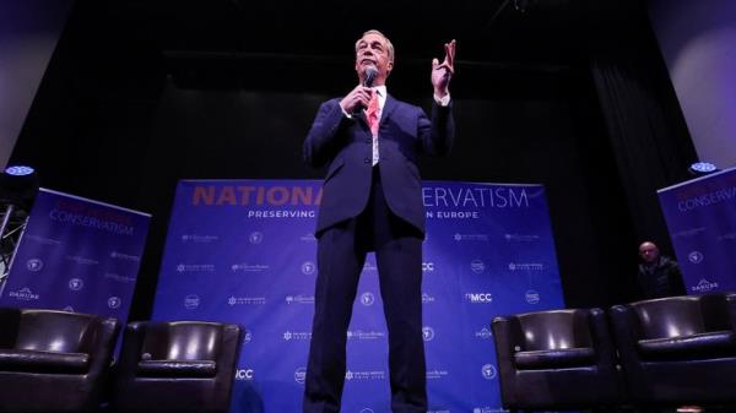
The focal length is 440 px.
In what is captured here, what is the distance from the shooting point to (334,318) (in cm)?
128

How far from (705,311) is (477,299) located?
2.00 metres

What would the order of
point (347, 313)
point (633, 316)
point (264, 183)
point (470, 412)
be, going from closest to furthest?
point (347, 313) < point (633, 316) < point (470, 412) < point (264, 183)

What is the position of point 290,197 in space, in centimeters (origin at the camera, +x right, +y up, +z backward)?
(-83, 9, -467)

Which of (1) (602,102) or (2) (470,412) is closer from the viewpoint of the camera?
(2) (470,412)

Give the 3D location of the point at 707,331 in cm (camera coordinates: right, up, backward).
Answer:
(193, -71, -249)

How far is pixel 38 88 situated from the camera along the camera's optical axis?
445 cm

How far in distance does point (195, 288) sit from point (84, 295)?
3.08ft

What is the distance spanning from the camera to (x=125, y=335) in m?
2.88

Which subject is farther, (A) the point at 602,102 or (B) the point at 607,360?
(A) the point at 602,102

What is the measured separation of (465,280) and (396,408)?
3.31 meters

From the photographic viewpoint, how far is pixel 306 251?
443 centimetres

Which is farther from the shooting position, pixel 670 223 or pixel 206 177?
pixel 206 177

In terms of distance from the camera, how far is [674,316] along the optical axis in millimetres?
2617

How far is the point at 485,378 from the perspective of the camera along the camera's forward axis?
157 inches

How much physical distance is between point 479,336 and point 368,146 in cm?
320

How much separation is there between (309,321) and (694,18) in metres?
5.23

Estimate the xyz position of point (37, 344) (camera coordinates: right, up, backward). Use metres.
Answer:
(-2.04, -0.86, -2.70)

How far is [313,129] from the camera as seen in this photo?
1.56 metres

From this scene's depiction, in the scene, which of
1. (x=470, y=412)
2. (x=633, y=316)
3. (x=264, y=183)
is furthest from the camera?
(x=264, y=183)

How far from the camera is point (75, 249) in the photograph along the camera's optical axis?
4020 mm

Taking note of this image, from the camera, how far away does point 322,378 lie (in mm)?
1201

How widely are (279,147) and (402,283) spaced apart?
421cm
